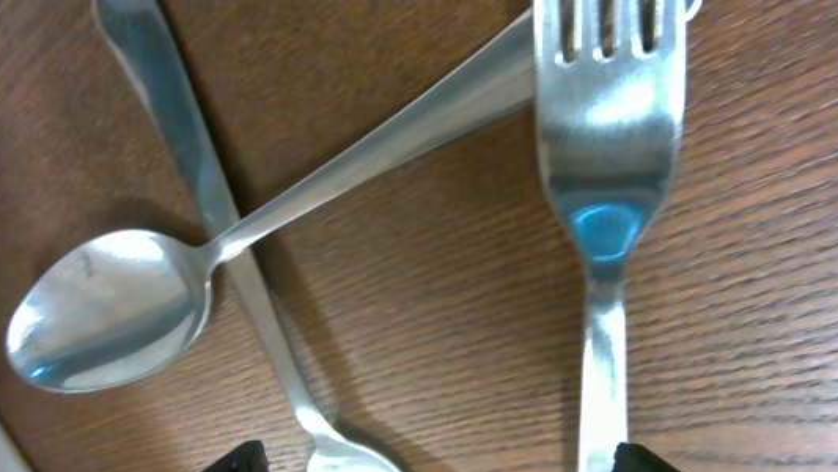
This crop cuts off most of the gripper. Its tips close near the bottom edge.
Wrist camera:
Q: I need to line up with the spoon handle near (167, 92). How far sideways? Answer in inches. No need to be exact. Spell it out.
A: Left by three inches.
Q: Would you say the steel fork is less than 5.2 inches from the gripper's fingertips? Answer yes or no.
A: Yes.
Q: In this wrist-cam shot, should you move up or down to point straight at the spoon handle near (167, 92)?
A: Up.
